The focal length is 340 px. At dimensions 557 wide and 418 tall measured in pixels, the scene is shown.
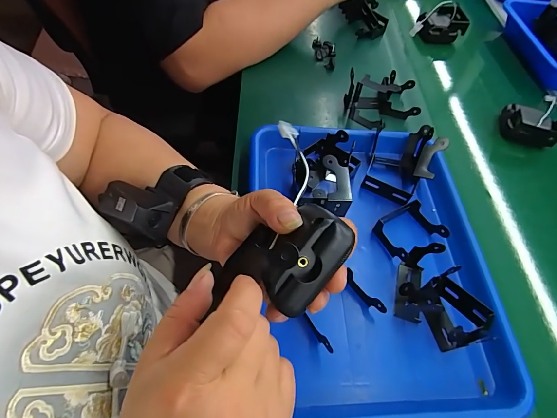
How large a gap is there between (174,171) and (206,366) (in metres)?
0.201

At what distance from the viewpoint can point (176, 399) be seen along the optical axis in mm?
146

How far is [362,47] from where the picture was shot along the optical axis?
62.3cm

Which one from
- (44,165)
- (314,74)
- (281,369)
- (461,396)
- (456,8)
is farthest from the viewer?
(456,8)

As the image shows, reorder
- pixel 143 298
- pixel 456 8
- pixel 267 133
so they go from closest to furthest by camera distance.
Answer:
1. pixel 143 298
2. pixel 267 133
3. pixel 456 8

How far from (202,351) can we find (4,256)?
11.9 centimetres

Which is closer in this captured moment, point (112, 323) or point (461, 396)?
point (112, 323)

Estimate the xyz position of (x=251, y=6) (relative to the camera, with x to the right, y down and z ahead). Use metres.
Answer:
(-0.038, -0.294, 0.491)

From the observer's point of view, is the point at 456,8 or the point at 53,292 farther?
the point at 456,8

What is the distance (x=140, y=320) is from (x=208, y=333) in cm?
13.2

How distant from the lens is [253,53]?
1.672ft

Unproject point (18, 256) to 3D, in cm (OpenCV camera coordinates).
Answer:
(-13.8, 2.5, 18.5)

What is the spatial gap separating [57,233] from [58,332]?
5.8 centimetres

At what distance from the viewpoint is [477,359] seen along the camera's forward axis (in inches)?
12.33

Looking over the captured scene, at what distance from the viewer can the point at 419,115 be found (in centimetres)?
49.3

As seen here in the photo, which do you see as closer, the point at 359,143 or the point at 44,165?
the point at 44,165

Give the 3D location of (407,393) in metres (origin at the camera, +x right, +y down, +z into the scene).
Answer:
(0.115, 0.163, 0.293)

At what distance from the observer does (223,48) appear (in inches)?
19.18

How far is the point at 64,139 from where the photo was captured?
257 millimetres

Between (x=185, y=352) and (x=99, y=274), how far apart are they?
0.361ft

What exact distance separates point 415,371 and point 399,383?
2.0 cm

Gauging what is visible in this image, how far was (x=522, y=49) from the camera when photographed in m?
0.650

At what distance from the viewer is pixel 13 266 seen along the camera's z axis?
0.604 ft
